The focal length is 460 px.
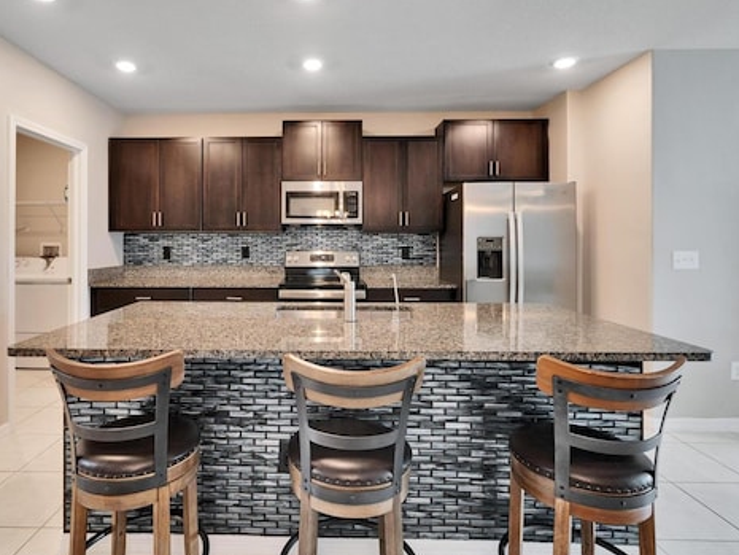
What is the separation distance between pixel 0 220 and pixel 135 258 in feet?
6.01

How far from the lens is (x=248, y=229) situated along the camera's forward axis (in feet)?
14.0

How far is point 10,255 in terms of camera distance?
2706 millimetres

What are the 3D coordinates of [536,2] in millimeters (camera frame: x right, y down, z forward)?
(877, -1470, 2492)

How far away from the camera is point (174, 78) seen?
11.1 feet

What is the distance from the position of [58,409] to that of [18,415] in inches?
9.7

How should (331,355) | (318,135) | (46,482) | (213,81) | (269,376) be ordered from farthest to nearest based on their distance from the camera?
1. (318,135)
2. (213,81)
3. (46,482)
4. (269,376)
5. (331,355)

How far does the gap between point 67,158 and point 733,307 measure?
18.5 ft

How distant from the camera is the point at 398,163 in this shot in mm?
4345

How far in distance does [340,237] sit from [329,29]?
219cm

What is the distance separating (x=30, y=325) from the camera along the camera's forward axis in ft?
13.0

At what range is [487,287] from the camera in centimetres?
383

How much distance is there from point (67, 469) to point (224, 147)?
313cm

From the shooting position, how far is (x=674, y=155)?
10.7 ft

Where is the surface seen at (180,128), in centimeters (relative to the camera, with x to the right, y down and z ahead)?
(-189, -148, 434)

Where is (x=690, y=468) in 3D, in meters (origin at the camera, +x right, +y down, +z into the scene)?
(1.79, 1.07, 2.86)

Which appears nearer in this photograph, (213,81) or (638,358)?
(638,358)

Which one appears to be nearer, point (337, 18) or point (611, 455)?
point (611, 455)

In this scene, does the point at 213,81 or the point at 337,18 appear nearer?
the point at 337,18

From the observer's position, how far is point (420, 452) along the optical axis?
191 cm

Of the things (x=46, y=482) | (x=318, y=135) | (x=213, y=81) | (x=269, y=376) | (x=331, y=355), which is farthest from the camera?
(x=318, y=135)

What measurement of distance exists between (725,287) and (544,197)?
1294 millimetres

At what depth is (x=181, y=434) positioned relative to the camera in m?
1.56
